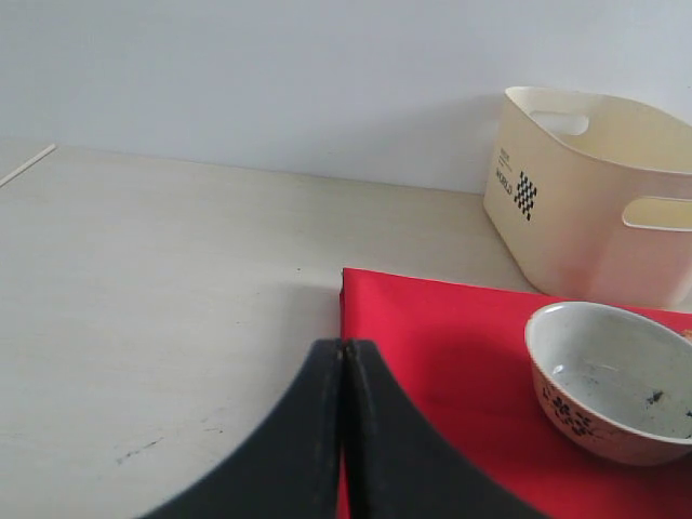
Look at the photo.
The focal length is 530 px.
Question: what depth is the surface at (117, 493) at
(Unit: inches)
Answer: 10.8 inches

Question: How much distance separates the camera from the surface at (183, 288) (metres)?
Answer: 0.430 metres

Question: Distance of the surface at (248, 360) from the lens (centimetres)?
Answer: 36.3 centimetres

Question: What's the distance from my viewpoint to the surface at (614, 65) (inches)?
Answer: 21.5 inches

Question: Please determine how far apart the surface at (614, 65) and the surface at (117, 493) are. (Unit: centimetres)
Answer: 56.5 centimetres

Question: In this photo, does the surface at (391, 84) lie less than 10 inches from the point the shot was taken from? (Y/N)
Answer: N

